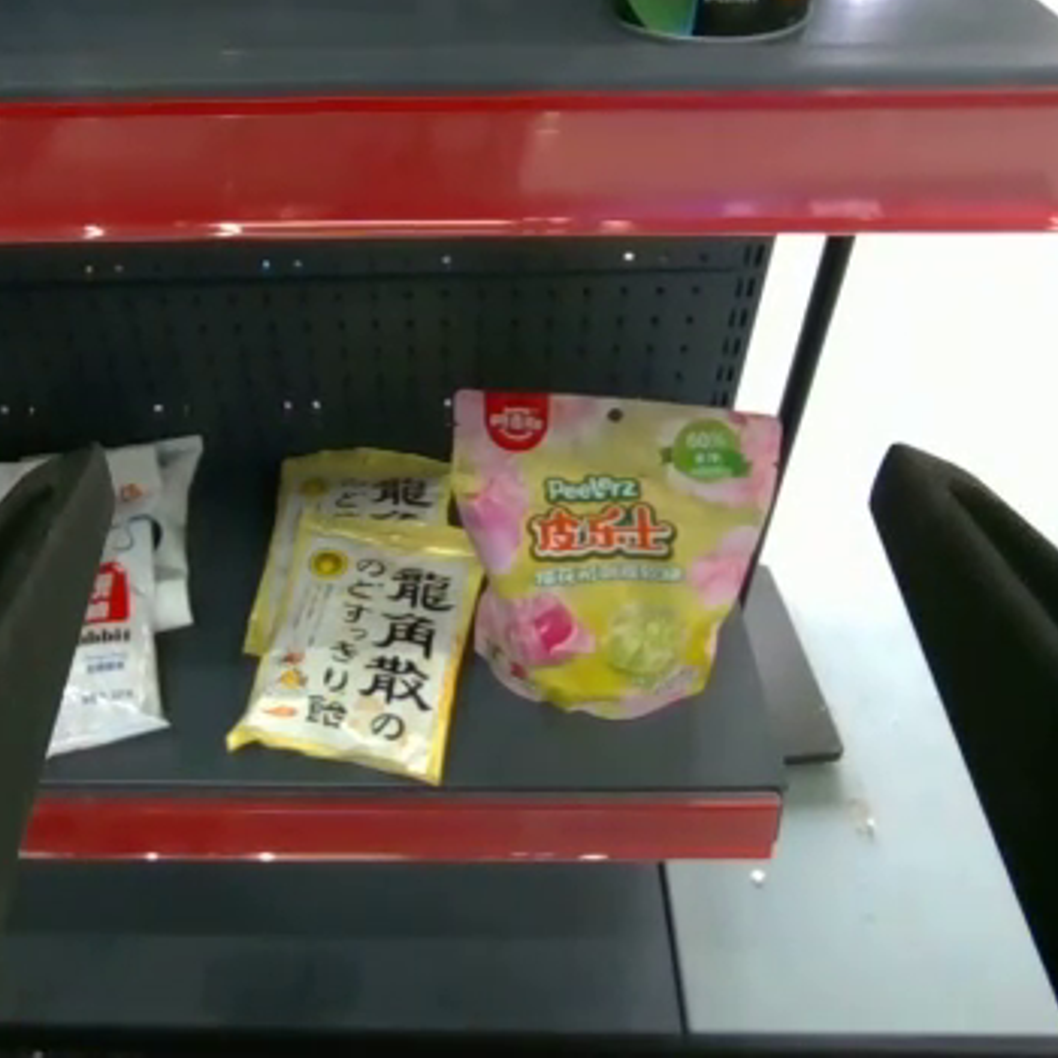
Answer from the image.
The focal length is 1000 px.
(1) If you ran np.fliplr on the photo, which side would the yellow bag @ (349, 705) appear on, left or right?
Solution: Right
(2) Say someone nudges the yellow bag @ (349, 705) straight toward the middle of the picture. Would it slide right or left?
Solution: Right
